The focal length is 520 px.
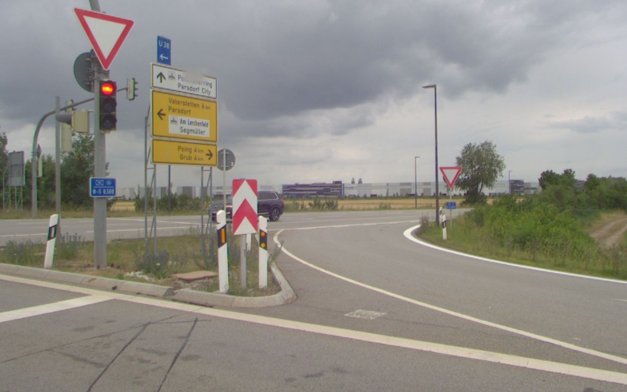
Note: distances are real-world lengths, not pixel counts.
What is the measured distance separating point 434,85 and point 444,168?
402 centimetres

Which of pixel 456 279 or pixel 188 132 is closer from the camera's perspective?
pixel 456 279

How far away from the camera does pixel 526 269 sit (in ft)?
39.9

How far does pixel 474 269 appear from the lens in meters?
11.6

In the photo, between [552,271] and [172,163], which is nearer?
[552,271]

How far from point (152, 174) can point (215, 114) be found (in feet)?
8.06

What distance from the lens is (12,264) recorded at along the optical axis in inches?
387

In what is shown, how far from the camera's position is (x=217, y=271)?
8.68 metres

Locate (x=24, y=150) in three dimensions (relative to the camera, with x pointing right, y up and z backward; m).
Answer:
(-17.36, 2.64, -31.86)

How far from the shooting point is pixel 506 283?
30.9ft

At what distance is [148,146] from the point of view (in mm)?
12383

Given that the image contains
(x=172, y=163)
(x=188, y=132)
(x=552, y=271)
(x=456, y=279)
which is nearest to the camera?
(x=456, y=279)

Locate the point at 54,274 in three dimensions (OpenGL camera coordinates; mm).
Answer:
(-4377, -1277, -8998)

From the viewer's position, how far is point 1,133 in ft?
138

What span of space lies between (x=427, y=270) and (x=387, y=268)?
0.87 metres

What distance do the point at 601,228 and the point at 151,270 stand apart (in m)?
52.3

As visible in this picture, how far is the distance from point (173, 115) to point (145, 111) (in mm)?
684

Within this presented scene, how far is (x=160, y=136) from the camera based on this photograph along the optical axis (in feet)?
40.9

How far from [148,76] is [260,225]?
636 cm

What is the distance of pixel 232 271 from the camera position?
8229 millimetres

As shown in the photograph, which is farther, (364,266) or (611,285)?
(364,266)

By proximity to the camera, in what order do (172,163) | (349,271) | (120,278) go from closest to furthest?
(120,278) < (349,271) < (172,163)

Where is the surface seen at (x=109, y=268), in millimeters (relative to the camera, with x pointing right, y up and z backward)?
(-3698, -1257, -9617)
